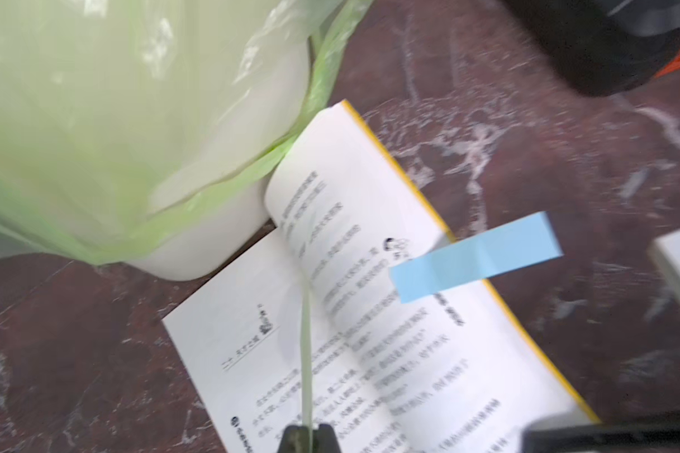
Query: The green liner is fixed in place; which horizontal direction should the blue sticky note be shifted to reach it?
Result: left
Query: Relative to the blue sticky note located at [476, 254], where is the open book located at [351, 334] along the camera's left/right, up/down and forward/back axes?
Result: left: 2.1 inches / down: 1.8 inches / forward: 1.7 inches
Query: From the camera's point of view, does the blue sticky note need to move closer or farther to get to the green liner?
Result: closer
